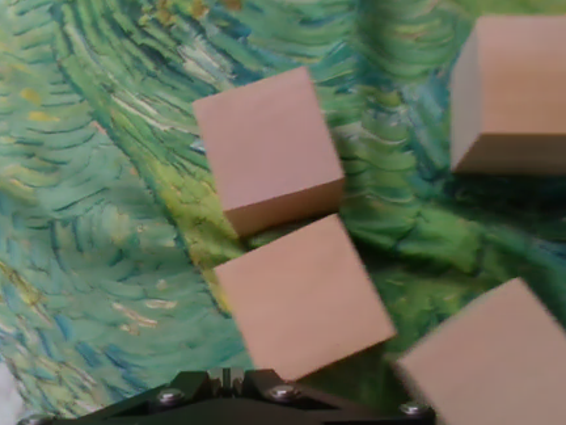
Depth comparison of the spot at [26, 173] and the spot at [494, 87]: the farther is the spot at [26, 173].
The distance between the lens and the spot at [430, 5] is 14.0 inches.
As far as I can tell, the spot at [290, 315] is 10.2 inches from the camera.
As far as I can tell, the spot at [556, 251] is 12.4 inches from the camera.
Going straight from the spot at [430, 5] to the spot at [450, 260] covers 5.9 inches.
Measured from the camera, the spot at [156, 268] is 12.7 inches away.
Relative to the camera, the spot at [450, 260] sits at a depth of 12.5 inches.
The Euclidean distance from the spot at [494, 87] to the spot at [290, 315] measures 5.5 inches.
